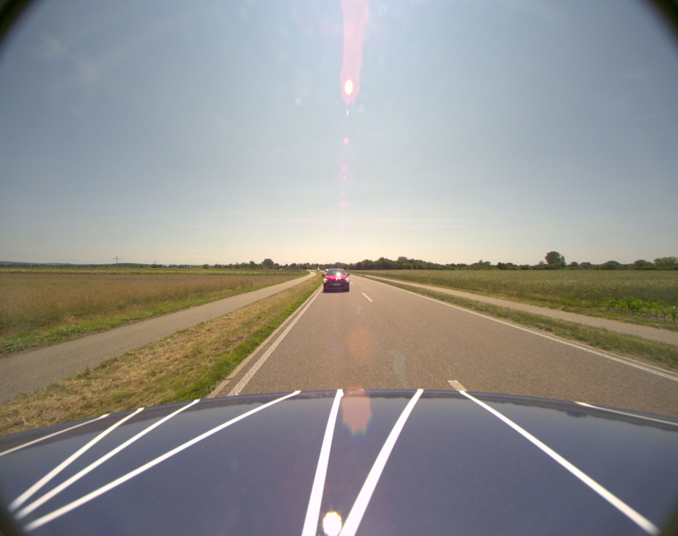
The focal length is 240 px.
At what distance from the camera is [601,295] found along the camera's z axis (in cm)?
1340

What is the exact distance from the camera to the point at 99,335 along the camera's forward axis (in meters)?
7.67

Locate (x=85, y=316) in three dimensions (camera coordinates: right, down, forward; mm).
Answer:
(-10030, 1798, 9355)

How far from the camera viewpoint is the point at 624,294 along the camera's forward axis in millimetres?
13603

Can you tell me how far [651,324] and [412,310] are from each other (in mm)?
8434

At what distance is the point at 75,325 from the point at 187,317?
10.8 ft

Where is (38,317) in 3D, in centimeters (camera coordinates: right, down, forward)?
(-1019, 156, 804)

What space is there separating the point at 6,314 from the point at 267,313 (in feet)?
23.7

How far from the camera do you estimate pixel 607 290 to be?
1404 cm

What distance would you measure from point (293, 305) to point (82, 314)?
8.08m

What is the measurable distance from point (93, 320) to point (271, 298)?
8213mm

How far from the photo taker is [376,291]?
16.7 meters

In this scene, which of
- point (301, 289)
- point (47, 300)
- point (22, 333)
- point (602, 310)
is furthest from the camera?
point (301, 289)

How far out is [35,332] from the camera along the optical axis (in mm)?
8011

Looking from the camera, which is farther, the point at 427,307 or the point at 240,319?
the point at 427,307

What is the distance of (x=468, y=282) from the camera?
2307 centimetres

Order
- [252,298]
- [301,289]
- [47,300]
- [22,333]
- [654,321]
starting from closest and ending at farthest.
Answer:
[22,333]
[47,300]
[654,321]
[252,298]
[301,289]

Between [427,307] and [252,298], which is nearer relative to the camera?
[427,307]

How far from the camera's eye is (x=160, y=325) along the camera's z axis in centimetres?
905

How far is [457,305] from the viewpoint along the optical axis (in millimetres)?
9813

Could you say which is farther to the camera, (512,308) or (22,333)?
(512,308)

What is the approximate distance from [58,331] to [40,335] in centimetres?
35

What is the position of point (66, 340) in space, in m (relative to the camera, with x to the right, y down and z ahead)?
(-7.91, 2.03, 6.89)
